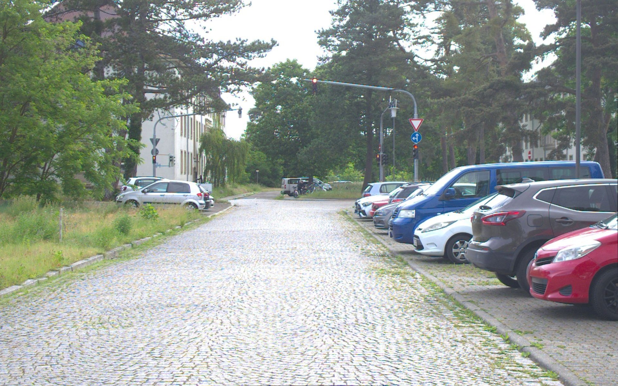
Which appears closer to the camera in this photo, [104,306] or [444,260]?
[104,306]

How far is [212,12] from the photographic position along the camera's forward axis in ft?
224

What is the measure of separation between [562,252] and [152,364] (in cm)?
550

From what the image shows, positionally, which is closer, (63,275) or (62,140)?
(63,275)

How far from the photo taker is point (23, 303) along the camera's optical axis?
14.3 metres

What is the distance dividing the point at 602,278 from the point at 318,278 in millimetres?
5857

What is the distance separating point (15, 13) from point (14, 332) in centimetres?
3412

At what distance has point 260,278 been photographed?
17077 millimetres

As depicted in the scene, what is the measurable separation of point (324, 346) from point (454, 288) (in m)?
6.76

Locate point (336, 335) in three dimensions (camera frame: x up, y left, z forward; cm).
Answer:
(-144, -29, 1087)

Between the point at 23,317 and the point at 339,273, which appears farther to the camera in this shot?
the point at 339,273

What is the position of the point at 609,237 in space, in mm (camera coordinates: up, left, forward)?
(-544, -3384, 12344)

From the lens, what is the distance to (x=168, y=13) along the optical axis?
61888mm

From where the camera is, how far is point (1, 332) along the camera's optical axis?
11238mm

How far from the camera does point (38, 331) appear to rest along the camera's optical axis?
11.2 metres

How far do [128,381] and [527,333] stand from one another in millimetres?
4814

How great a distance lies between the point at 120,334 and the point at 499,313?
476cm

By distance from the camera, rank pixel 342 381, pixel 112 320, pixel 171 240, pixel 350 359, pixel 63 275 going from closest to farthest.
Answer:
pixel 342 381 < pixel 350 359 < pixel 112 320 < pixel 63 275 < pixel 171 240

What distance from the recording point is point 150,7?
2459 inches

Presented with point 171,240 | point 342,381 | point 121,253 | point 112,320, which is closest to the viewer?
point 342,381

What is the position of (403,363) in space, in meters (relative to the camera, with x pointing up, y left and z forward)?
(-1.46, -0.81, 9.29)

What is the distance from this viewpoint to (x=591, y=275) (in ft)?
39.8

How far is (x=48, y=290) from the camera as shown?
52.2ft
